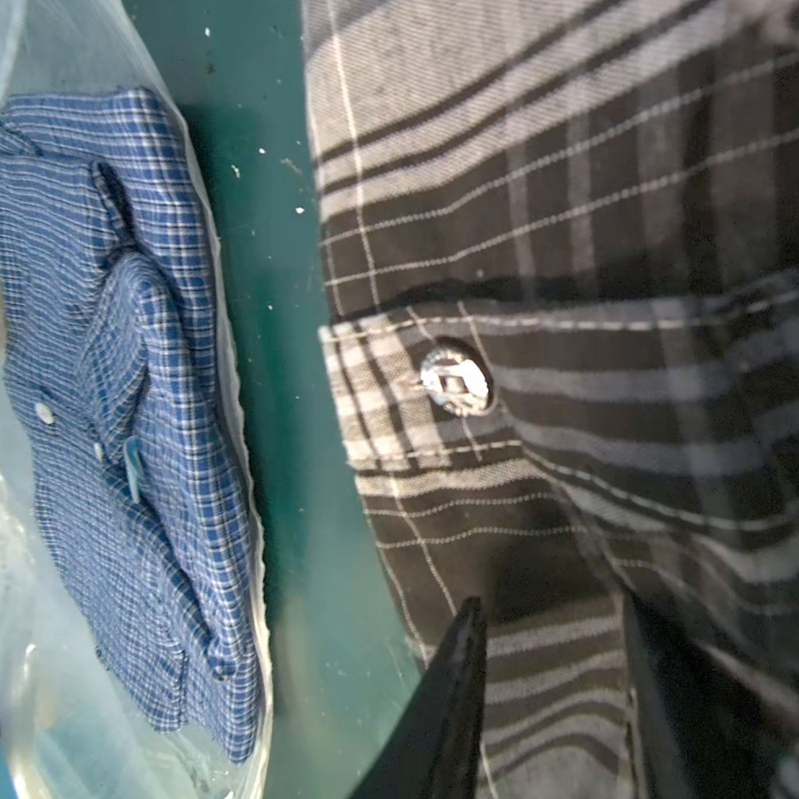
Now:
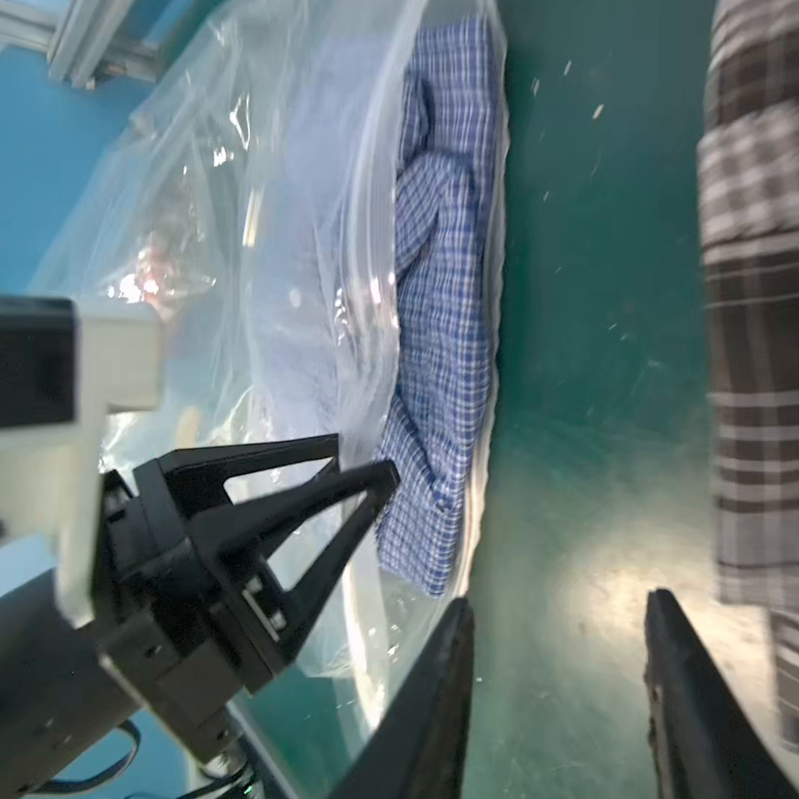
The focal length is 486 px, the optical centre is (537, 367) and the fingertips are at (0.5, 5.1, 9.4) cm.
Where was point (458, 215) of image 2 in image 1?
[166, 344]
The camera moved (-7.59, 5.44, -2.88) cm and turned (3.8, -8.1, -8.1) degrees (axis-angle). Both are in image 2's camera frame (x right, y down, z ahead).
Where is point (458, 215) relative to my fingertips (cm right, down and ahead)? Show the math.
Match in image 1: (166, 344)
Lens distortion: small
Without the rotation = (166, 344) rotated by (-3.8, 8.1, 8.1) degrees = (270, 334)
Disparity in x = 270 - 458 = -188 px
Pixels from centre = 270 - 537 = -267 px
Depth = (focal length · move right - pixels from centre · move ahead) / disparity = (486 · (-7.59) - (-267) · (-2.88)) / (-188) = (-3688.74 - 768.96) / (-188) = -4457.7 / (-188) = 23.7 cm
Right of the camera ≈ -3.8 cm
Down from the camera ≈ -6.9 cm
Offset = (right, down, depth) - fingertips = (-3.8, -6.9, 23.7) - (0.5, 5.1, 9.4) = (-4.3, -12.0, 14.3) cm
Would the fingertips close on that exact spot? no
